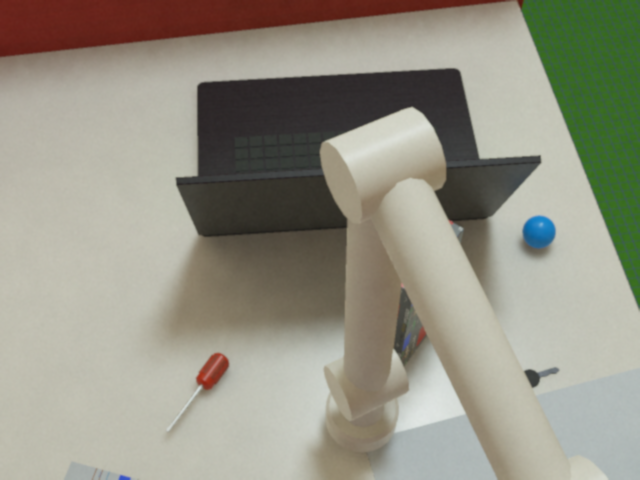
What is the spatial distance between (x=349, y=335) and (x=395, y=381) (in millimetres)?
107

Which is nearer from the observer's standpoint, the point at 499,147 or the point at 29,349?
the point at 29,349

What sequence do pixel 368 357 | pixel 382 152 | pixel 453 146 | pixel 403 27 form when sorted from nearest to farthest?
pixel 382 152, pixel 368 357, pixel 453 146, pixel 403 27

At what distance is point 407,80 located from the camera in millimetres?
1213

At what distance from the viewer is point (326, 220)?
3.465ft

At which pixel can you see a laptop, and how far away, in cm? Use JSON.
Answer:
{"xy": [296, 134], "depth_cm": 116.0}

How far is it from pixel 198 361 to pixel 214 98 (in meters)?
0.377

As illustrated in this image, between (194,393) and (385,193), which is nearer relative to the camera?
(385,193)

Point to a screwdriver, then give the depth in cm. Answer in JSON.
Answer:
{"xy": [205, 380], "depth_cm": 96.7}

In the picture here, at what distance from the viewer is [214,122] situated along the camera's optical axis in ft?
3.843

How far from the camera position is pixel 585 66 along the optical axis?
8.085 feet

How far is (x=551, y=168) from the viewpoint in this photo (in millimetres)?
1150

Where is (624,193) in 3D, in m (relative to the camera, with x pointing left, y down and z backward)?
(-0.761, -0.116, -2.237)

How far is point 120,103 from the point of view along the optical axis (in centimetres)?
120.3

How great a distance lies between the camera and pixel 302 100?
1.193 meters

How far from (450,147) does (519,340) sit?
275mm

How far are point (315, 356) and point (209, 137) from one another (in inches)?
13.14

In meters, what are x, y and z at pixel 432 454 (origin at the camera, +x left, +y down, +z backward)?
(-0.119, 0.226, -0.945)

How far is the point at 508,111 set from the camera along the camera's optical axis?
1201 millimetres
